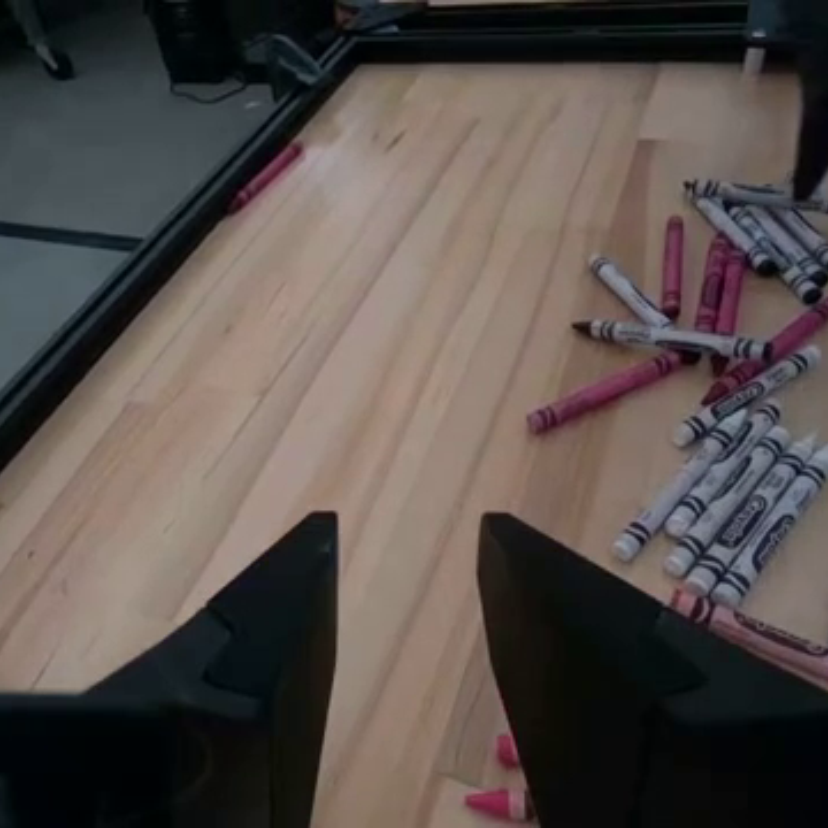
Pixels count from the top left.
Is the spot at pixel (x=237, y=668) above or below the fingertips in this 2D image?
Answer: below
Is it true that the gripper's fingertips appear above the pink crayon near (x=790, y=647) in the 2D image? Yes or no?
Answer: yes
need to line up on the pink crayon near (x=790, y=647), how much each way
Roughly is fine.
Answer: right 0.14 metres / down 0.10 metres
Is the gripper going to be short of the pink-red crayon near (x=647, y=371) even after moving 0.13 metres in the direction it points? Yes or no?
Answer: yes
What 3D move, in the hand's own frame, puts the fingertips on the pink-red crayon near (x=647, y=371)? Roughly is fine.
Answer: right 0.12 metres / down 0.04 metres / forward 0.23 metres
